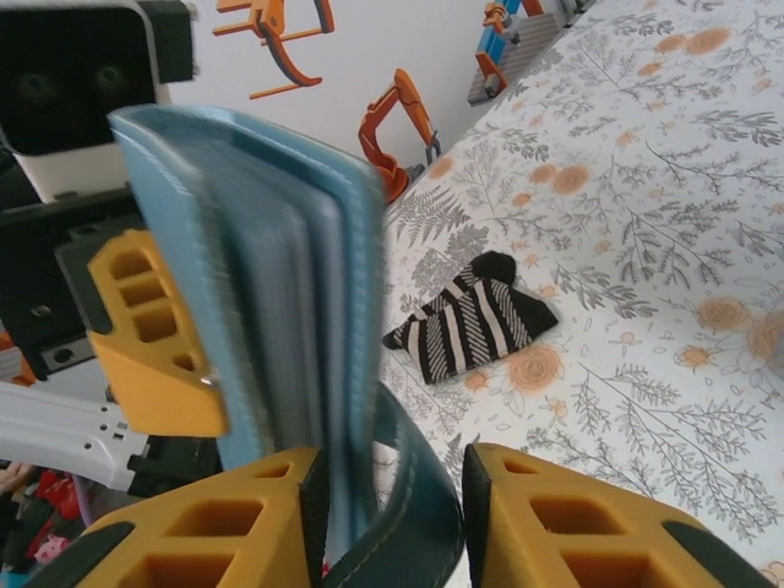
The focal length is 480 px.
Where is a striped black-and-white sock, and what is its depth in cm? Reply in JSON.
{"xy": [494, 319], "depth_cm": 45.5}
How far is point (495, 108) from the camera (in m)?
0.687
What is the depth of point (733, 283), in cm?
35.1
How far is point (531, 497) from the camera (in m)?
0.070
